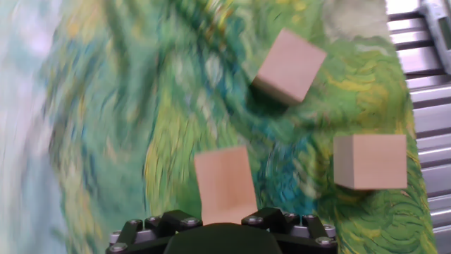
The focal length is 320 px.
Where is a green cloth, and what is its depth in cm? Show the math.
Location: (149, 70)
Opposite edges: (54, 127), (414, 127)
Size in the image = 414 - 54 = 360 px
True size ~ 44.7 cm
Distance = focal length * true size / size in the image = 320 * 44.7 / 360 = 39.7 cm
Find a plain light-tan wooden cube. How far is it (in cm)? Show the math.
Location: (370, 155)
Opposite edges: (370, 135), (370, 189)
Size in the image = 189 - 135 = 54 px
True size ~ 5.9 cm
Distance = focal length * true size / size in the image = 320 * 5.9 / 54 = 35.0 cm
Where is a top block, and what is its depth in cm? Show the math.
Location: (289, 70)
Opposite edges: (274, 97), (305, 40)
Size in the image = sqrt((305 - 274)**2 + (97 - 40)**2) = 65 px
True size ~ 7.2 cm
Distance = focal length * true size / size in the image = 320 * 7.2 / 65 = 35.4 cm
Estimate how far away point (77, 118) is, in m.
0.39
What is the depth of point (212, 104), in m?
0.40
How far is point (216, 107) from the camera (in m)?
0.40
